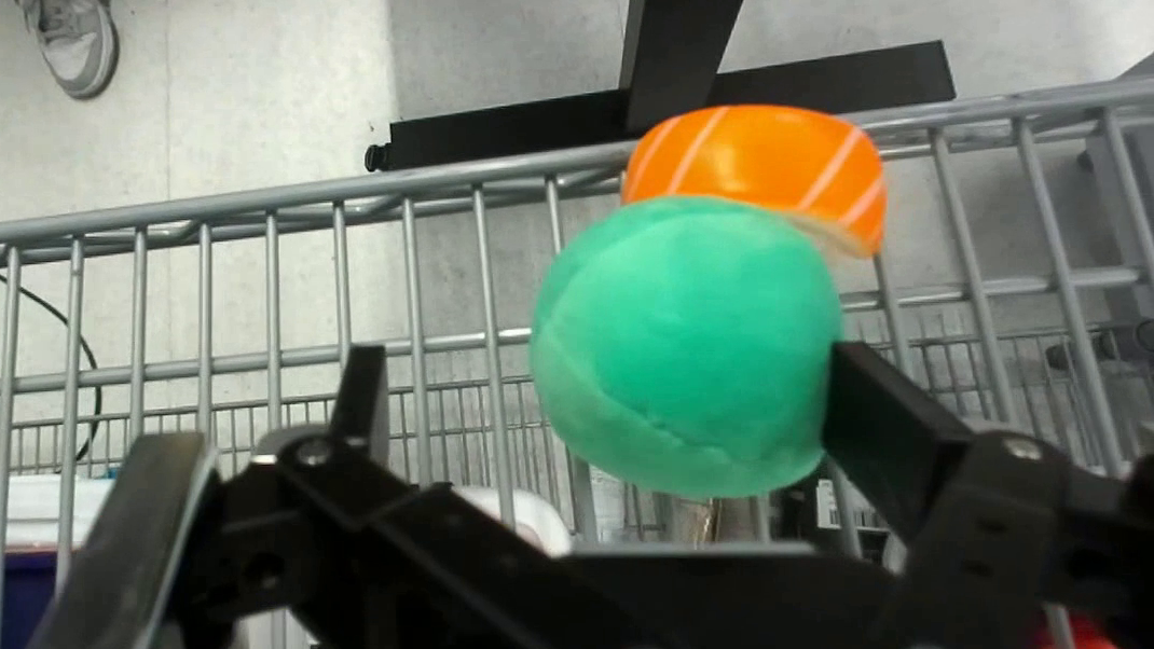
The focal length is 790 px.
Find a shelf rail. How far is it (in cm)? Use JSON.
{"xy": [229, 215], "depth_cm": 22.1}
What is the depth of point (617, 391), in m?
0.151
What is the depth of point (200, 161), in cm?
106.9
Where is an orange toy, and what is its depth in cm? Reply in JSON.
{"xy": [760, 166], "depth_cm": 17.5}
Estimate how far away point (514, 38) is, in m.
1.045
